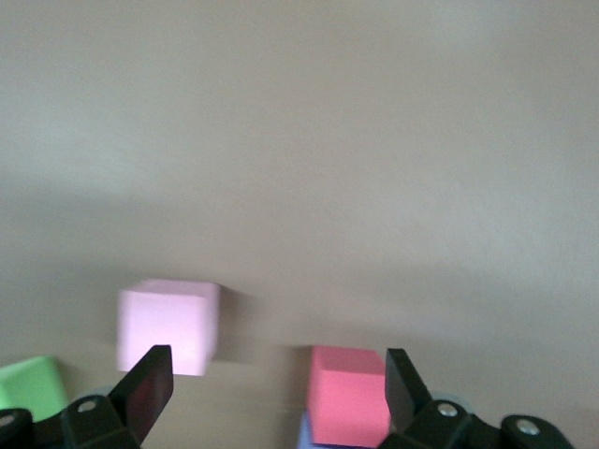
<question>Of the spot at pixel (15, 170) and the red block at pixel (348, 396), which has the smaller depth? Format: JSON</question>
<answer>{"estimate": "red block at pixel (348, 396)"}</answer>
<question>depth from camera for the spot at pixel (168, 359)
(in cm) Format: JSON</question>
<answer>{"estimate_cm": 14.6}</answer>
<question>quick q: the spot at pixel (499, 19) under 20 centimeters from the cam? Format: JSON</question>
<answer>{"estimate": false}</answer>
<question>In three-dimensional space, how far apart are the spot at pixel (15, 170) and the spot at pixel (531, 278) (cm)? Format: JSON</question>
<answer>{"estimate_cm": 48.9}</answer>
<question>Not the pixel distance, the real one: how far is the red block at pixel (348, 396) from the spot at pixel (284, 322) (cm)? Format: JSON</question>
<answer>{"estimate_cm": 9.1}</answer>
